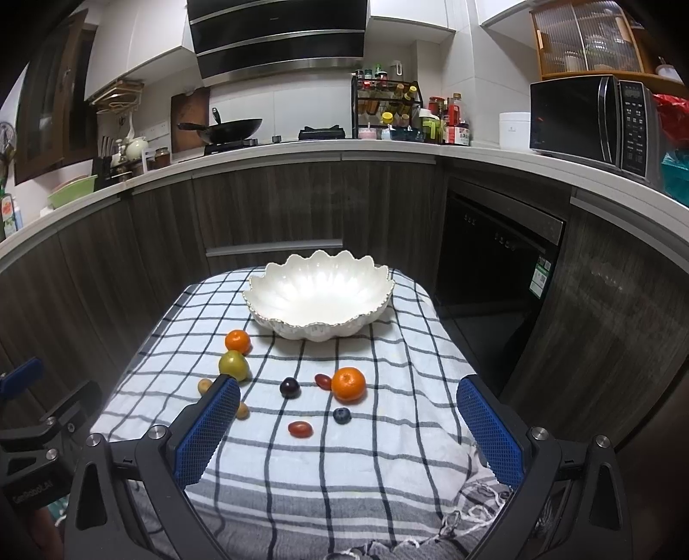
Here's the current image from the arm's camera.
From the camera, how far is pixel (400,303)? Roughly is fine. About 54 centimetres.
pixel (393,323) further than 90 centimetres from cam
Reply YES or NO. NO.
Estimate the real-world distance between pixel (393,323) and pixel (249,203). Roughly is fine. About 75 centimetres.
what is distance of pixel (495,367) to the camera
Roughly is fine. About 67 centimetres.
